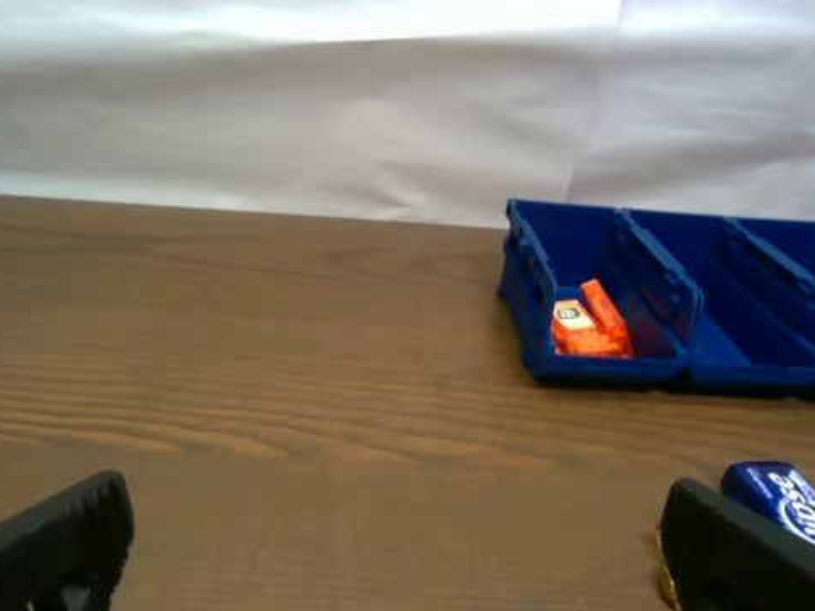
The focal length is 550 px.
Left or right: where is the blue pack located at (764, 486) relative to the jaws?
right

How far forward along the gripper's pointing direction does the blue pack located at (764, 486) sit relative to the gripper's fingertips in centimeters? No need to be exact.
16 centimetres

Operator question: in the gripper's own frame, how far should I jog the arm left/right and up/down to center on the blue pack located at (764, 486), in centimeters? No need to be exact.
right: 20 centimetres / down: 15 centimetres

